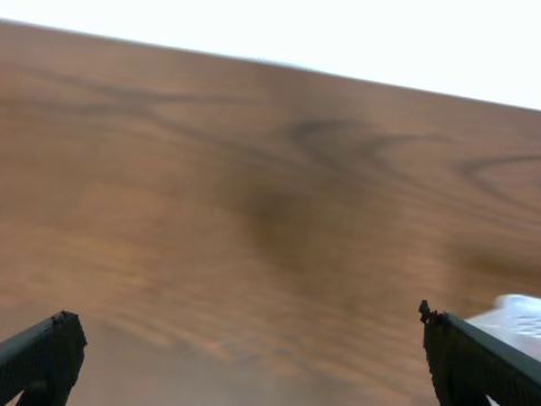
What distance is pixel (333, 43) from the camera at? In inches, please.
16 inches
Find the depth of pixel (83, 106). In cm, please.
44 centimeters
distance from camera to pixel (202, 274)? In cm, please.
37 centimeters
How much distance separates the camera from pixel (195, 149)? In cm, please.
42 centimeters
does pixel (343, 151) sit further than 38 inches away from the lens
No
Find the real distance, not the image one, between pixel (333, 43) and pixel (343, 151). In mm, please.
121 millimeters
